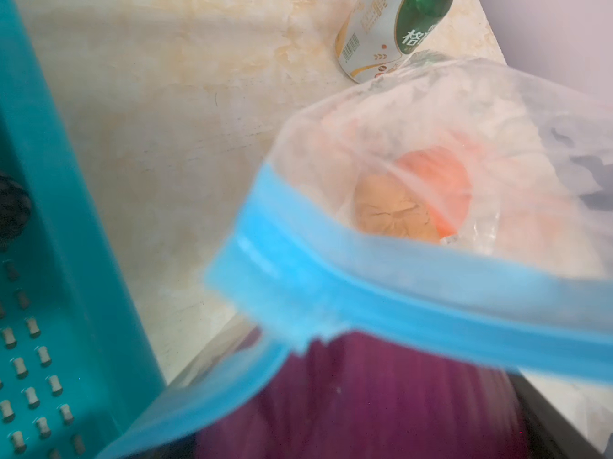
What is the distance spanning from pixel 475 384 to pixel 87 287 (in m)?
0.118

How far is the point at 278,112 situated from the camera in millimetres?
265

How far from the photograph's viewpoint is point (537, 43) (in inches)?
16.74

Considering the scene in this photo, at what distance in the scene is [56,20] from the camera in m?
0.221

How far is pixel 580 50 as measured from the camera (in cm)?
38.0

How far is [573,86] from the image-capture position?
401mm

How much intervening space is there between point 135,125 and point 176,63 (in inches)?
2.24

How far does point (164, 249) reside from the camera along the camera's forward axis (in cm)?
21.9

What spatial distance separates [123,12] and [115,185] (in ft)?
0.407

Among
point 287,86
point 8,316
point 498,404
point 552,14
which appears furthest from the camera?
point 552,14

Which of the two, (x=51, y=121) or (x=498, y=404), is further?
(x=51, y=121)

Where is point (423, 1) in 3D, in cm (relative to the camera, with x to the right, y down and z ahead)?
(8.7, -16.0, 20.6)

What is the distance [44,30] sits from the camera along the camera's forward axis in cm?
21.7

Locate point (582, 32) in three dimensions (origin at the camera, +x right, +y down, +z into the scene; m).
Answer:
(0.405, -0.271, 0.371)

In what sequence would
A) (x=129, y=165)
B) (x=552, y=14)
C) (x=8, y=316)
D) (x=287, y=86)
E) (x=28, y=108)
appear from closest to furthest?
(x=28, y=108)
(x=8, y=316)
(x=129, y=165)
(x=287, y=86)
(x=552, y=14)

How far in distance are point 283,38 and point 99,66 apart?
0.145m

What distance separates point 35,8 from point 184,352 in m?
0.228

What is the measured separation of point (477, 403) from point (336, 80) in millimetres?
288

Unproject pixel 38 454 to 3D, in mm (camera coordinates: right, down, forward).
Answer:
(-129, 102, 185)

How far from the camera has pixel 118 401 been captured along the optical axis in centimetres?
11.2

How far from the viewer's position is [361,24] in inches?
9.69

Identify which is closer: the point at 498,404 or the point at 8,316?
the point at 498,404

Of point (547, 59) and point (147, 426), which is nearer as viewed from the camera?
point (147, 426)
